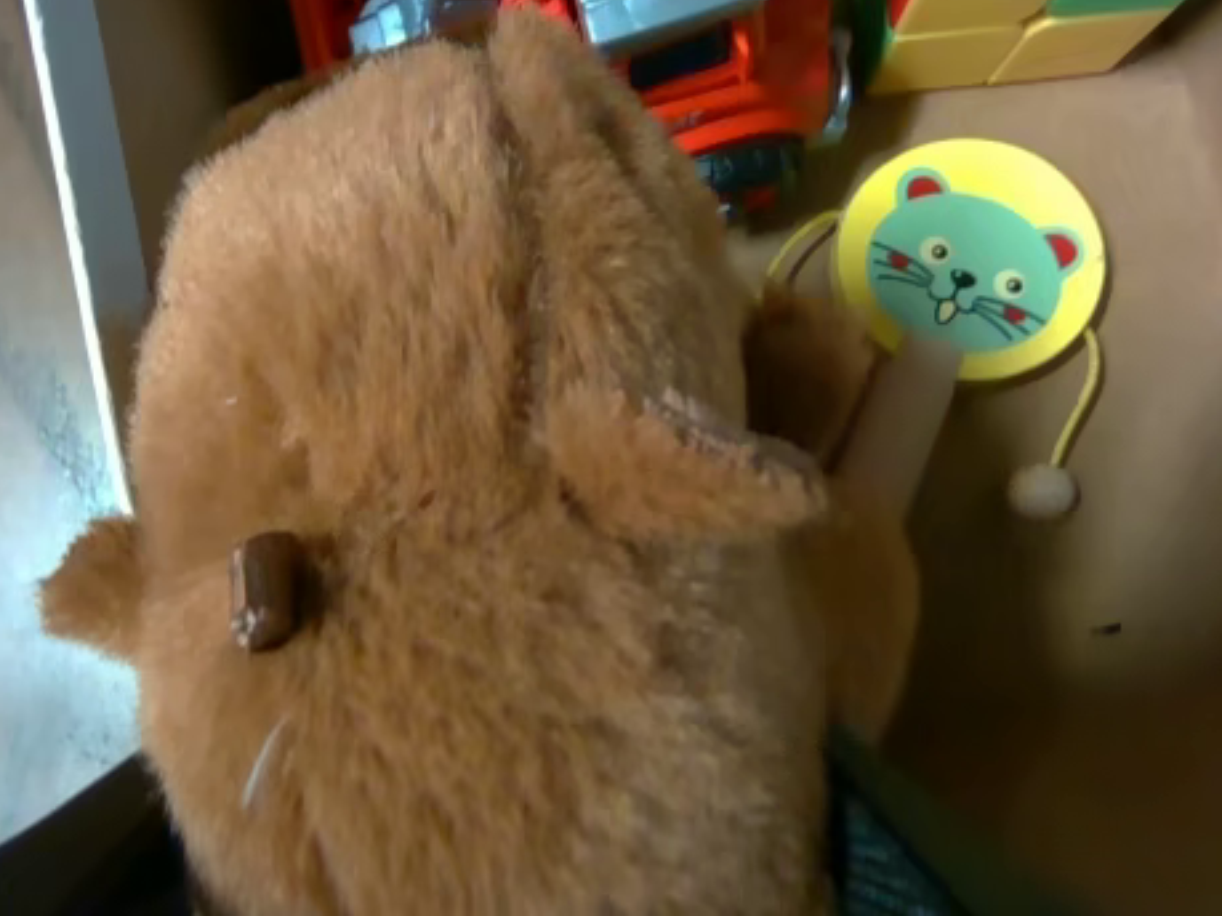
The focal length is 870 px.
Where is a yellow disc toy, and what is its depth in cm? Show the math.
Position in the image: (970, 240)
Endpoints: (851, 203), (1095, 308)
Size in pixels = √((1095 - 851)² + (308 - 203)²) = 266 px
Physical size ≈ 5.1 cm
Depth = focal length × physical size / size in pixels = 870 × 5.1 / 266 = 16.7 cm
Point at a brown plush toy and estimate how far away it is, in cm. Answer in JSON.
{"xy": [504, 605], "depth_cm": 6.8}
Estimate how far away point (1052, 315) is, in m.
0.17
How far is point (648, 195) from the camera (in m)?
0.08
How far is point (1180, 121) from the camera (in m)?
0.17
